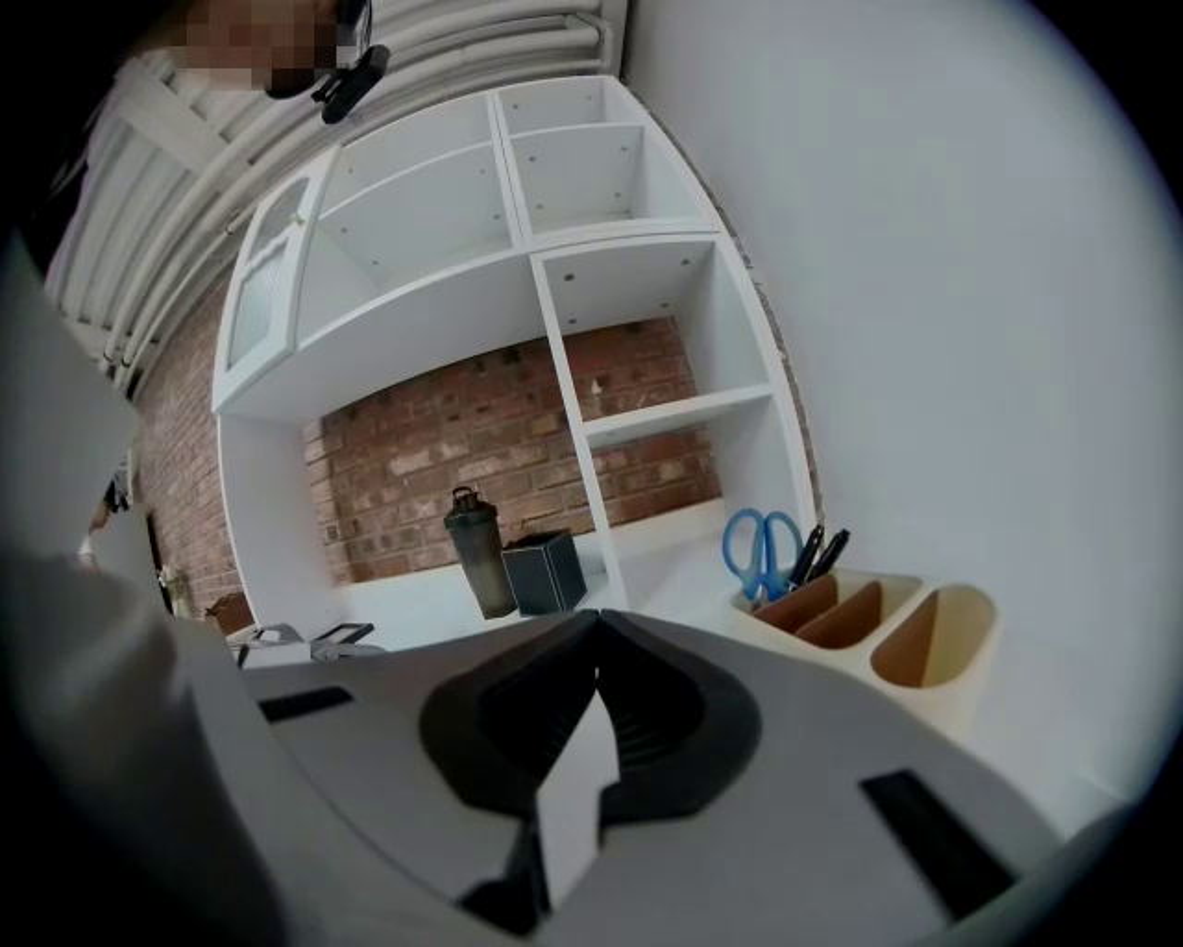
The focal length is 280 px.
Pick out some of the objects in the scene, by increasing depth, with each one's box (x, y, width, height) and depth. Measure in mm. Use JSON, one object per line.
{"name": "black pen", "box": [806, 529, 44, 52], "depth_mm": 167}
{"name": "black pen", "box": [787, 523, 37, 67], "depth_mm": 180}
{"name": "blue scissors", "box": [721, 509, 83, 94], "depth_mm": 205}
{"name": "black box", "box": [503, 531, 83, 85], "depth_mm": 384}
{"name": "dark shaker bottle", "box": [444, 486, 72, 132], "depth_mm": 421}

